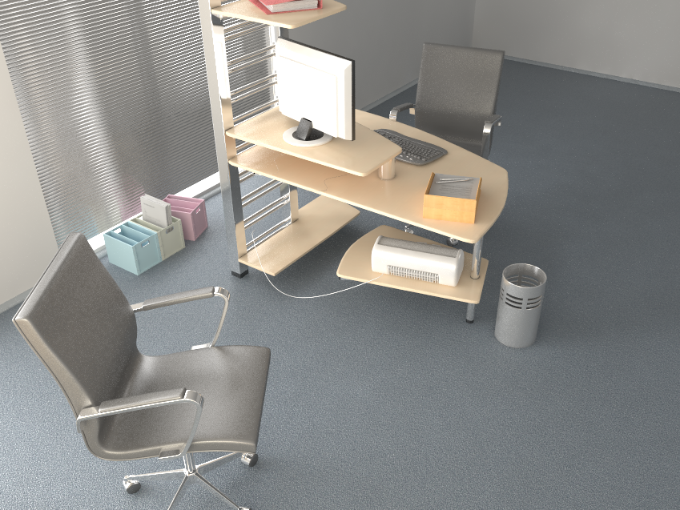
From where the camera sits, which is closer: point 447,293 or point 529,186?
point 447,293

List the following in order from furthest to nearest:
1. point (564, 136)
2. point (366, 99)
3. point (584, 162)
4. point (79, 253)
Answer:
1. point (366, 99)
2. point (564, 136)
3. point (584, 162)
4. point (79, 253)

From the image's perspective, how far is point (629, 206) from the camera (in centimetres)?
468

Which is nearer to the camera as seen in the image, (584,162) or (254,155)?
(254,155)

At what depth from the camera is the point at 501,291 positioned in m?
3.41

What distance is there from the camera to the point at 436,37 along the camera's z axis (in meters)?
6.84

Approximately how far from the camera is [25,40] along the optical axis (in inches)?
140

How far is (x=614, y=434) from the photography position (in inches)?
118

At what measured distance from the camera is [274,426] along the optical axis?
10.1ft

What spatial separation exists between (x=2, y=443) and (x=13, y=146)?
1.47 m

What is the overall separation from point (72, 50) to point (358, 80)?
106 inches

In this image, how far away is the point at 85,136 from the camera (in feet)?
13.2

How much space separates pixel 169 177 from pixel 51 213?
2.82 feet

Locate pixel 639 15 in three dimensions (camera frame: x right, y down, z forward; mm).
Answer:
(2723, -2176, 6437)

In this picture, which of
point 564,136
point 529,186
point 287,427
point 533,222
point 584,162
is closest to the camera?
point 287,427

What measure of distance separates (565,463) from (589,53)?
16.7 ft

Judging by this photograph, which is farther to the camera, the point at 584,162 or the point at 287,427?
the point at 584,162

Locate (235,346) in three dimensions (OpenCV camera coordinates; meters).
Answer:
(-0.40, 0.35, 2.69)

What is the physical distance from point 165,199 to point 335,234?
1.08m

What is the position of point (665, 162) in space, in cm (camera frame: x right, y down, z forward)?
(243, -69, 525)

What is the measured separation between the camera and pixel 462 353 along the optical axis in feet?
11.4

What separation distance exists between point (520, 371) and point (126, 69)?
8.96 ft

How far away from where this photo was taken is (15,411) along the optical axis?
3.18 metres
